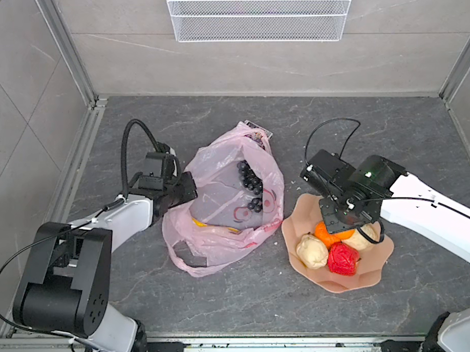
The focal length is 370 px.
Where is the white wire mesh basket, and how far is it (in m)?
(196, 15), 0.955 m
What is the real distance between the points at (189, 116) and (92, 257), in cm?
74.4
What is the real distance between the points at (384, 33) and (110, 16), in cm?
78.4
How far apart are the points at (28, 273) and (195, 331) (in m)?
0.449
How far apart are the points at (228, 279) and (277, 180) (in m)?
0.255
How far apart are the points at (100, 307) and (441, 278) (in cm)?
75.3
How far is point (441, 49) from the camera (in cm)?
113.9
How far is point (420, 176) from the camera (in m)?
1.041
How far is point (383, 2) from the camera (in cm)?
101.6
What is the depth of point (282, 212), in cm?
89.4
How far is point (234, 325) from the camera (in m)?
0.798
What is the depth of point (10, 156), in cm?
86.9
